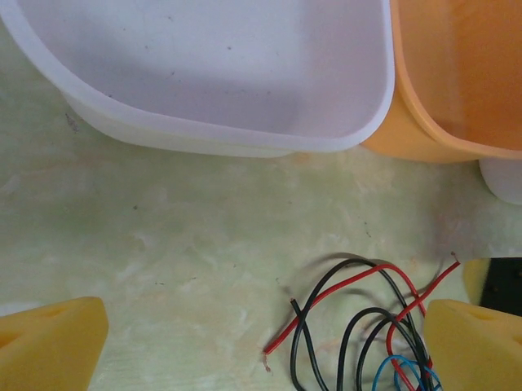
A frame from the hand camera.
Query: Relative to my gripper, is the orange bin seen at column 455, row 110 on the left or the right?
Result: Right.
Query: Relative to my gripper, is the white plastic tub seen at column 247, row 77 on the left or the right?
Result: Left.
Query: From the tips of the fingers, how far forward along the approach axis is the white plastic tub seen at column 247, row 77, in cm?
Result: ~13.7 centimetres.
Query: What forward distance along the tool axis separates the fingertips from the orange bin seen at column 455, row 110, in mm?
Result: ~219 millimetres.
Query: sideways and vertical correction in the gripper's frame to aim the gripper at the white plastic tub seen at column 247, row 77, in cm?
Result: Left 1.2 centimetres and up 4.0 centimetres.
